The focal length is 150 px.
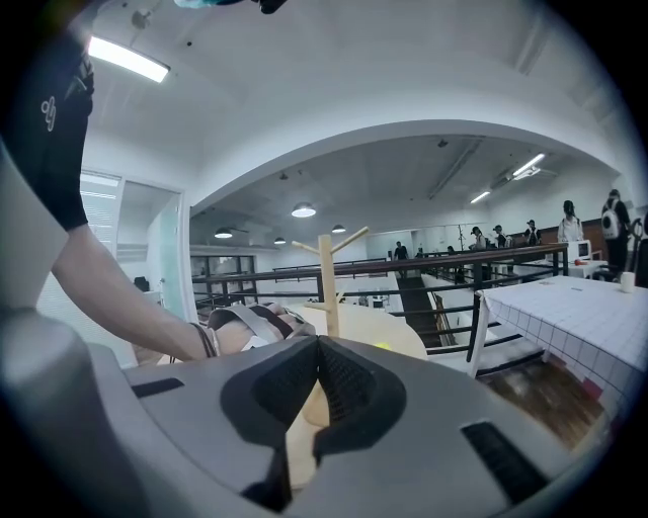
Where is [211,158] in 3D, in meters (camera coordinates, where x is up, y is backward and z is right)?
(1.631, -1.827, -1.727)

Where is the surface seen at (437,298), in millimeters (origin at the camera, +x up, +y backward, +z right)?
(-1229, -4231, 3845)

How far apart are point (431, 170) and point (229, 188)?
5.219 m

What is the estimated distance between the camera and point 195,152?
1845 millimetres

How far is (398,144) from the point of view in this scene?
2.709 meters

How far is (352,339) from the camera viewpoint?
51.6 centimetres

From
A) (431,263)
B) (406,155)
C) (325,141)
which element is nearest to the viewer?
(431,263)

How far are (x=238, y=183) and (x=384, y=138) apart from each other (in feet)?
5.658

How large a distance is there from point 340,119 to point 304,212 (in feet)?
7.019

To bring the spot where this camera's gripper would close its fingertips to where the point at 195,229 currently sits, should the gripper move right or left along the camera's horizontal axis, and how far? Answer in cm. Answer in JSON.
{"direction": "left", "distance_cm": 401.4}

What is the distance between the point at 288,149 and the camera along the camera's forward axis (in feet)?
4.299

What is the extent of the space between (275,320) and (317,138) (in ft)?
5.197

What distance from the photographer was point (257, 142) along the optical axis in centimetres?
147.1

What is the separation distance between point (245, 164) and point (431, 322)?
5.603 meters

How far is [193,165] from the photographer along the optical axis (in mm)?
1863

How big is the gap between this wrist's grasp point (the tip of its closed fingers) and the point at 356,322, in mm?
633

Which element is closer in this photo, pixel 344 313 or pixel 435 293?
pixel 344 313

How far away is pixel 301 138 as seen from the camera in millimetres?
1263

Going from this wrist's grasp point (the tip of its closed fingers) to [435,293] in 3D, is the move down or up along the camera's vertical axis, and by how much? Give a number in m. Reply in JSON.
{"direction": "down", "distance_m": 1.059}

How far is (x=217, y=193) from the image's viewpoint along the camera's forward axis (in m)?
1.767

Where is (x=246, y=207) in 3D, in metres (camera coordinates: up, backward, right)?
(1.861, -4.828, -2.566)

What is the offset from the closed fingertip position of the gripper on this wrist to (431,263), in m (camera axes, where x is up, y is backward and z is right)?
(0.039, -0.874, 0.823)

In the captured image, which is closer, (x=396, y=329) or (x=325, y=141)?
(x=396, y=329)

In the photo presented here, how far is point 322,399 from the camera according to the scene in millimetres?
263

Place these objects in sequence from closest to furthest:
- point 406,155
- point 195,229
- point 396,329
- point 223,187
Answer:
point 396,329, point 223,187, point 406,155, point 195,229

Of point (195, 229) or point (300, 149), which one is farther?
point (195, 229)

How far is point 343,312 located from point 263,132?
2112 mm
